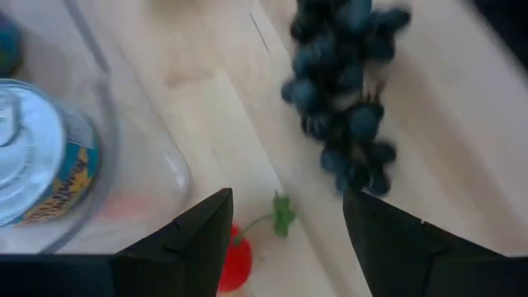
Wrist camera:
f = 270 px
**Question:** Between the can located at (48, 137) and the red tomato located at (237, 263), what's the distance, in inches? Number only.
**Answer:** 5.0

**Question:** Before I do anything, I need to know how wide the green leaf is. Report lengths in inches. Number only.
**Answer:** 0.5

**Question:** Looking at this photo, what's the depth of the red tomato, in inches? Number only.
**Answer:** 5.7

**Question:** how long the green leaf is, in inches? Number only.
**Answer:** 1.0

